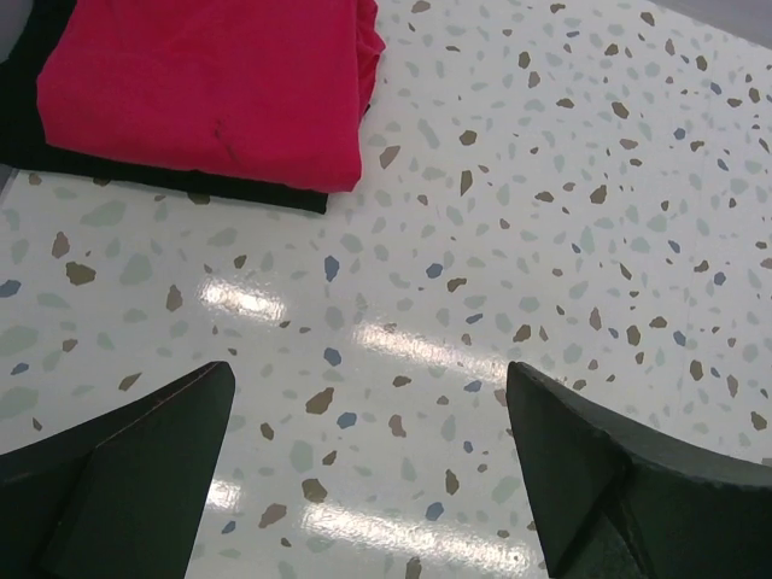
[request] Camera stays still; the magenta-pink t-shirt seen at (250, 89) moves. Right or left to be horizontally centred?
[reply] right
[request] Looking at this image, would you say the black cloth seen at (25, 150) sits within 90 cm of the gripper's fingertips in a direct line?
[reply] Yes
